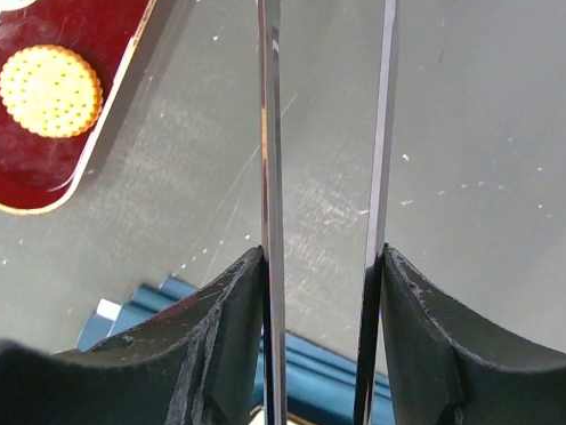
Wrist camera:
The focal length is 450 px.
the orange cookie at 49,85 width estimate = 2 inches
distance from camera to the orange cookie at 49,85 = 9 inches
